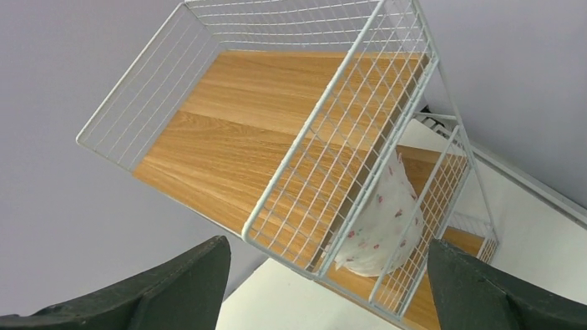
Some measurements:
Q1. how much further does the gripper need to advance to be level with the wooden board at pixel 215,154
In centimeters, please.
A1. 18.1 centimetres

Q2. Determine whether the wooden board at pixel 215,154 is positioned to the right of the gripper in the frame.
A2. no

